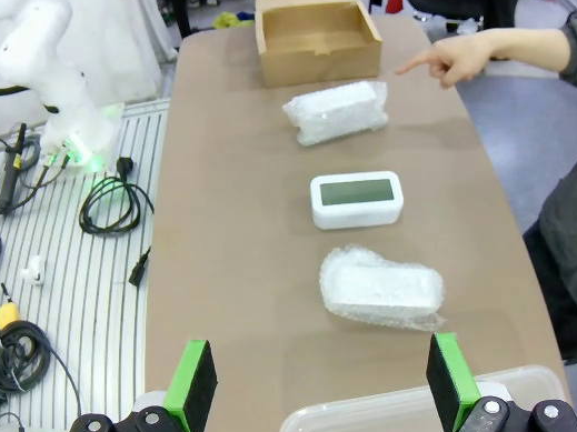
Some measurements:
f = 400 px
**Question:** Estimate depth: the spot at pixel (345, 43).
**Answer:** 87.4 centimetres

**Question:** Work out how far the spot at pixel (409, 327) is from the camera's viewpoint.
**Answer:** 52.3 centimetres

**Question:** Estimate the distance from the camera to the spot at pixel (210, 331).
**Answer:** 54.5 centimetres

